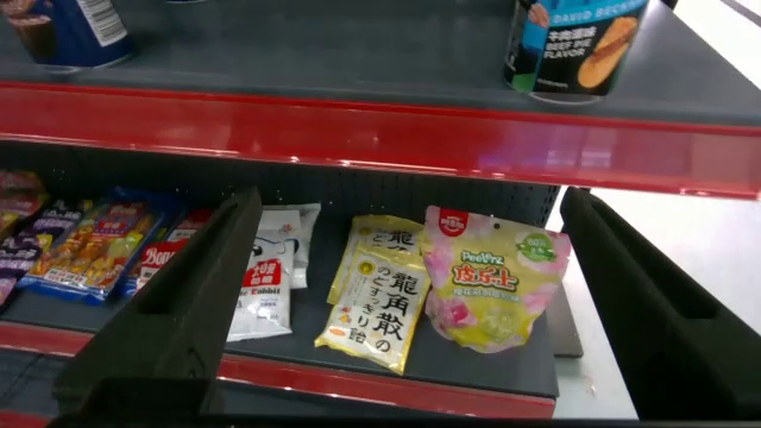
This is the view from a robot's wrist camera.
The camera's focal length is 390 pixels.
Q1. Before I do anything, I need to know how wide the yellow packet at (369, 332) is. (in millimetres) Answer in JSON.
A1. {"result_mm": 119}

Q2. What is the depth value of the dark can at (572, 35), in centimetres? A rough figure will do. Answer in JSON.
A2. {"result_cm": 19}

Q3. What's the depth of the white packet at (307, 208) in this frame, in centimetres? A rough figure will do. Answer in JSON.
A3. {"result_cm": 73}

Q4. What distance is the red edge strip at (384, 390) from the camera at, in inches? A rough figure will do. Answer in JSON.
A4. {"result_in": 22}

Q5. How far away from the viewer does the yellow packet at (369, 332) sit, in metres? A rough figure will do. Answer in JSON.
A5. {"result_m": 0.56}

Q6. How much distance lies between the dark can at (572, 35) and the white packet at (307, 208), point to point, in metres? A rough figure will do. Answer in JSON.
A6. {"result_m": 0.59}

